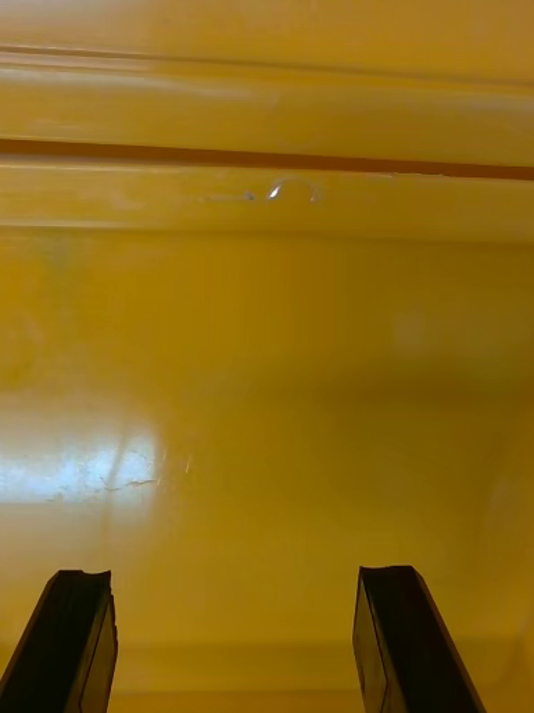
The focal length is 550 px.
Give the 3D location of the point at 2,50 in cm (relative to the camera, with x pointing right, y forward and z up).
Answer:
(-8.1, 15.8, 9.4)

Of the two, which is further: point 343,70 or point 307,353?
point 307,353

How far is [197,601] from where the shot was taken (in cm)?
27.1

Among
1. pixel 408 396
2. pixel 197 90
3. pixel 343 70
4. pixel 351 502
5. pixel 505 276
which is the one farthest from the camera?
pixel 351 502

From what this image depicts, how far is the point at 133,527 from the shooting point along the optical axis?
24.7 cm

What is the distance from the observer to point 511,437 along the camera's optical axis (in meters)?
0.240

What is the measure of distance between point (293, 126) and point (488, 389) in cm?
15.4

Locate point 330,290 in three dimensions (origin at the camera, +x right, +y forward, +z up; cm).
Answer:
(2.4, 20.3, 2.5)

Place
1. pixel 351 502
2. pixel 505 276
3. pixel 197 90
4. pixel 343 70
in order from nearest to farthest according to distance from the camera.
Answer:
pixel 197 90
pixel 343 70
pixel 505 276
pixel 351 502

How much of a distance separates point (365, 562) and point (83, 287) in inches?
7.20

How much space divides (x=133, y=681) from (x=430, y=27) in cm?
32.8

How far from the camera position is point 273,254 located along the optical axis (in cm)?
19.5

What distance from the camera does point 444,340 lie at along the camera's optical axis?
8.50 inches

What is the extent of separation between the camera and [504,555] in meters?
0.273

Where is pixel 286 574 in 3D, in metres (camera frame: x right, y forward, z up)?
(0.009, 0.267, -0.105)

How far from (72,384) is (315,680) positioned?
0.704ft

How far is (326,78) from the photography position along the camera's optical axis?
0.555 ft

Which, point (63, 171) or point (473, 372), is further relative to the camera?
point (473, 372)

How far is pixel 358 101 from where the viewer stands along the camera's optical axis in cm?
11.4

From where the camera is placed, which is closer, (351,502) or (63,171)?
(63,171)

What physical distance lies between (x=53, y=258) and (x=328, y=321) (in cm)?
10.3

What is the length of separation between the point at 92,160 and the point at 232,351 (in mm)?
107

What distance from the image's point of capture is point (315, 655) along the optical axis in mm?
295
